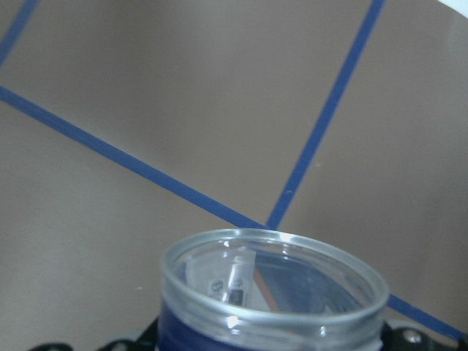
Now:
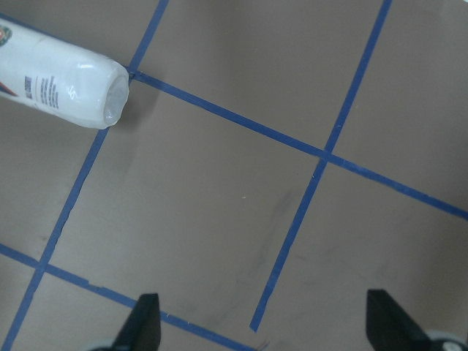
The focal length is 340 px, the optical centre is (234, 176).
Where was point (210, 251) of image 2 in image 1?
out of view
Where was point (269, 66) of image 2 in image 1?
[198, 96]
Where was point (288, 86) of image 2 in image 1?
[223, 127]
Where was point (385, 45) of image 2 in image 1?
[364, 85]
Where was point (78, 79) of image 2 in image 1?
out of view
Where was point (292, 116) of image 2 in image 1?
[224, 171]
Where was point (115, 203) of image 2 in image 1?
out of view
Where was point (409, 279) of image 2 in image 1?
out of view
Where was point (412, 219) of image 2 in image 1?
hidden
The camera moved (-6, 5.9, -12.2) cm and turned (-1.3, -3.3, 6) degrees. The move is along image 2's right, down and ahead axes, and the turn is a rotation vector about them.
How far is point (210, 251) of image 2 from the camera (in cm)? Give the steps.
Match in image 1: out of view, so can't triangulate
Depth by eye ≈ 38.1 cm
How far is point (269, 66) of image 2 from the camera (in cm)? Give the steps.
Match in image 1: (198, 96)
Lens distortion: small
Without the rotation = (198, 96) rotated by (1.3, 3.3, -6) degrees = (209, 91)
Shift in x = 209 − 269 = -60 px
Pixels from centre = 209 − 234 = -25 px
Depth = (focal length × move right − pixels from centre × move ahead) / shift = (340 × (-6) − (-25) × (-12.2)) / (-60) = (-2040 − 305) / (-60) = -2345 / (-60) = 39.1 cm
